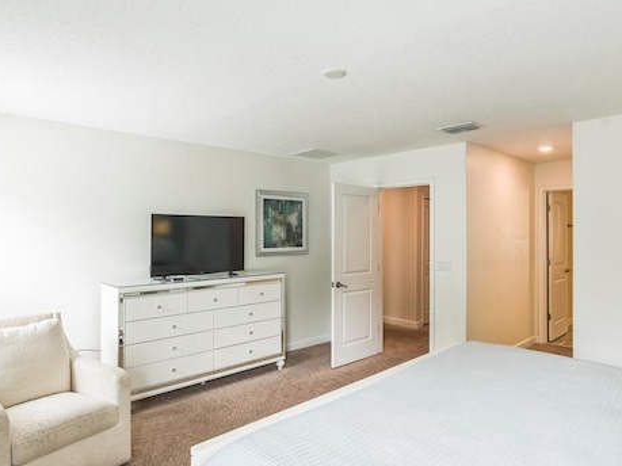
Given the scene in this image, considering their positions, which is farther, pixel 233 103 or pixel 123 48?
pixel 233 103

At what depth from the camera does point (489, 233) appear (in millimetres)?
4262

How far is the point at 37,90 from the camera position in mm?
2729

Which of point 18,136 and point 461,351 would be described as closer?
point 461,351

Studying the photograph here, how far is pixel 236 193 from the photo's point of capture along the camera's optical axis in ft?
14.9

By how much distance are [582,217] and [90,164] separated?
4262 millimetres

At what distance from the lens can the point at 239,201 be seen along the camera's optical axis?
4.55 m

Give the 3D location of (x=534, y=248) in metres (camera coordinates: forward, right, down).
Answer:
(5.01, 2.94, 0.20)

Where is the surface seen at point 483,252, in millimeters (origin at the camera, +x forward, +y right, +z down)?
(4154, 1859, 211)

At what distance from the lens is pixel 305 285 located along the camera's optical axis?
16.8 feet

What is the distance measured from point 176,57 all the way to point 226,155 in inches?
91.0

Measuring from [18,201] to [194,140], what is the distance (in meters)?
1.54

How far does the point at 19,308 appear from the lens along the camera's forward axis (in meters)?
3.31

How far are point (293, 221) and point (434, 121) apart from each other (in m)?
2.27

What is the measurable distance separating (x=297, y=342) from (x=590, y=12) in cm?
431

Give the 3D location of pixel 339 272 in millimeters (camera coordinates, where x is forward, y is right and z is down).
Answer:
(4373, 326, 440)

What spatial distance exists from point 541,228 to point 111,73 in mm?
4963

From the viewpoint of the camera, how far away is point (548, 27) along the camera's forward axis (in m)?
1.74

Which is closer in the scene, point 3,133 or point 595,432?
point 595,432

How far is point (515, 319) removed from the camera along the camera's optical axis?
4.63m

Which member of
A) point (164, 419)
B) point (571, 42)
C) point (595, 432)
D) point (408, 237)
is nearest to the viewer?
point (595, 432)

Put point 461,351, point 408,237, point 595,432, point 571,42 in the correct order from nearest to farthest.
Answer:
point 595,432 < point 571,42 < point 461,351 < point 408,237

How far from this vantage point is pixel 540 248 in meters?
4.98
